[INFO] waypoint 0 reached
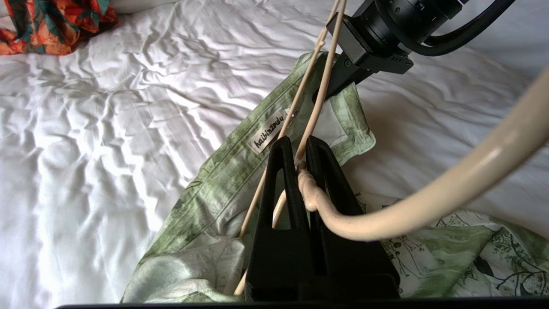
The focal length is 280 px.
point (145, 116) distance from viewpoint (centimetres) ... 48
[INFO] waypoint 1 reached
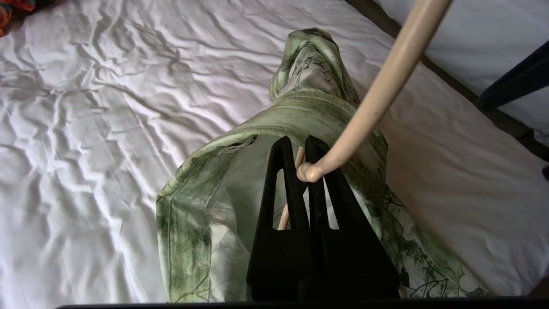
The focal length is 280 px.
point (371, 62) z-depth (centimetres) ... 57
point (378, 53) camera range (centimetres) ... 59
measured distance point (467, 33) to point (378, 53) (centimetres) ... 60
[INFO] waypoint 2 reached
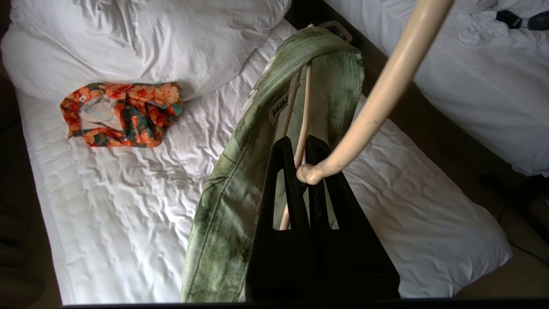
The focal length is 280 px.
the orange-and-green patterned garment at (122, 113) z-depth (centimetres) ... 94
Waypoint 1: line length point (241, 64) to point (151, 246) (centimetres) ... 37
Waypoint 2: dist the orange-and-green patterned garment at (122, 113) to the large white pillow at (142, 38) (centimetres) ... 27
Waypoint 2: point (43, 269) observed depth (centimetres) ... 120
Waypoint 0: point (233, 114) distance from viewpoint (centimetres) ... 47
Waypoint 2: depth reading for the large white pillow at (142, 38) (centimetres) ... 95
